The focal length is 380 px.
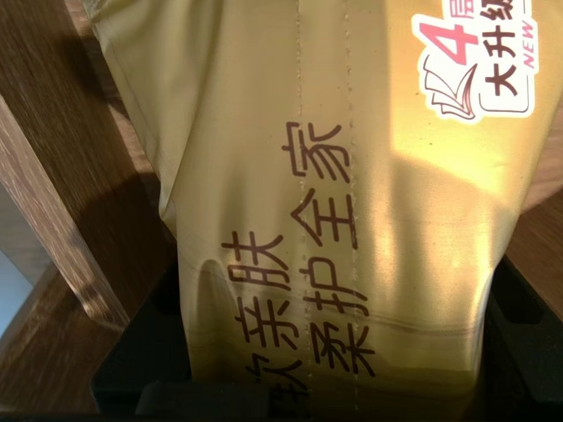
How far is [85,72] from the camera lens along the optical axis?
0.162 meters

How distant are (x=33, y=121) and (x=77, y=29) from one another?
5.9 cm

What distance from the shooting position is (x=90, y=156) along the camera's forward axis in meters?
0.153

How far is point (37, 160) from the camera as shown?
12.3 centimetres

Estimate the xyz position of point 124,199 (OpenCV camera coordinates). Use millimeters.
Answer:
(-68, -5, 171)

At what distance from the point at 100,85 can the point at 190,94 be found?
0.130 metres

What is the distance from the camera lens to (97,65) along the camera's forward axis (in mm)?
169

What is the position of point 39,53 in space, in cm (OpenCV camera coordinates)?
(-8.2, -5.4, 13.5)

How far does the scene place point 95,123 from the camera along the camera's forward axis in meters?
0.162

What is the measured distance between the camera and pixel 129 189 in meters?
0.179

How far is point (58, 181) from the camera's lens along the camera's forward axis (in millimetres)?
130

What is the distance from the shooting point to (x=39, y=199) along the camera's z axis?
128 mm

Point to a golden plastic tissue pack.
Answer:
(340, 193)

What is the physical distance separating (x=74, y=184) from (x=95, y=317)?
0.176 feet
